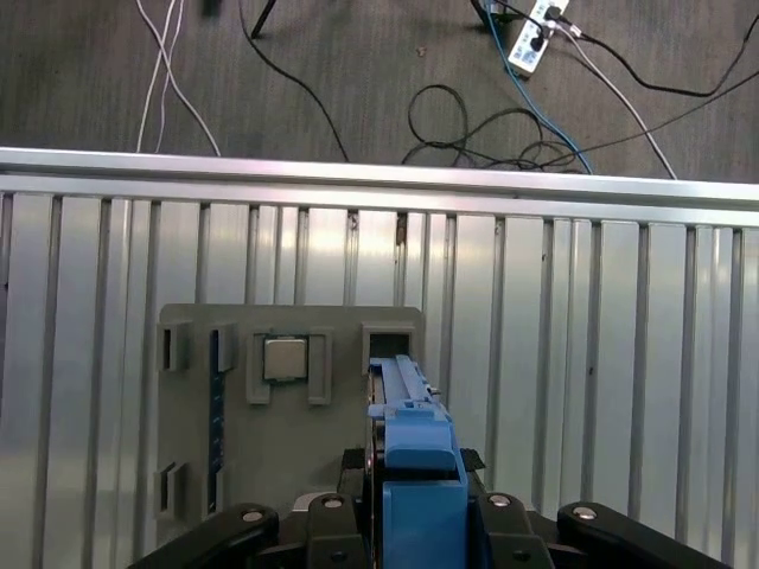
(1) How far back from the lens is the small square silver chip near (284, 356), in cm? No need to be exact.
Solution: The small square silver chip near (284, 356) sits about 36 centimetres away.
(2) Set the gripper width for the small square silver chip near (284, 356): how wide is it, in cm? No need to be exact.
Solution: The small square silver chip near (284, 356): about 3 centimetres.
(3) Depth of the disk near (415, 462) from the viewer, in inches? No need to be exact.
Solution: About 5 inches from the camera.
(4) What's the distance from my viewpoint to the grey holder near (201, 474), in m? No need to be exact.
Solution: Approximately 0.37 metres.
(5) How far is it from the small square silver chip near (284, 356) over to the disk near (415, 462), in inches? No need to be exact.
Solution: Around 10 inches.
